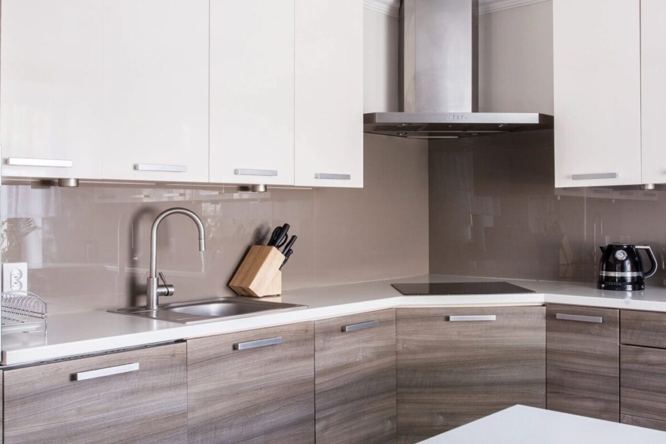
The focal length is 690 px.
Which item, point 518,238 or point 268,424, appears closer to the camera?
point 268,424

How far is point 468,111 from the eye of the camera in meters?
3.48

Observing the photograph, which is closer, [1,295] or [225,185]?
[1,295]

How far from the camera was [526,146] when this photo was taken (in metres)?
3.68

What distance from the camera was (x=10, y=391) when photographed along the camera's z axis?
1797 millimetres

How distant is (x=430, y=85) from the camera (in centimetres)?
350

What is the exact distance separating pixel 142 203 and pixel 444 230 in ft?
6.29

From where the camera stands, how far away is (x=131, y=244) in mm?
2760

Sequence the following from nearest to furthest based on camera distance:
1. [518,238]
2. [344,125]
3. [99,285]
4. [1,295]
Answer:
1. [1,295]
2. [99,285]
3. [344,125]
4. [518,238]

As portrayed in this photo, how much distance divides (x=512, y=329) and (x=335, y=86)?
1.31 m

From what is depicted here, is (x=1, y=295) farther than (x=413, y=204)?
No

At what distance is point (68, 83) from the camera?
220cm

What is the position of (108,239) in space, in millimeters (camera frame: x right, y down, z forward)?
(-859, 66, 2682)

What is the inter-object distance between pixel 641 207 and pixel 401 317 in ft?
4.34

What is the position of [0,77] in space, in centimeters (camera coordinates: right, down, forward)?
(-89, -39, 189)

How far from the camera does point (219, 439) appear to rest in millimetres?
2296

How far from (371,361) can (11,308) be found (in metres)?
1.37

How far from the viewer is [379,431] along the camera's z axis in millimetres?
2906

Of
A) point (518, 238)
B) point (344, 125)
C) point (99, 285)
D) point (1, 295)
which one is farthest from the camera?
point (518, 238)

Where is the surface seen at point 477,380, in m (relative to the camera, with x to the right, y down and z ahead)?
(0.62, 0.68, 2.97)

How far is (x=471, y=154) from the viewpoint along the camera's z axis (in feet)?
12.9

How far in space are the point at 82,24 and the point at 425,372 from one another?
75.0 inches

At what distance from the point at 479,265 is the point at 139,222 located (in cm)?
197
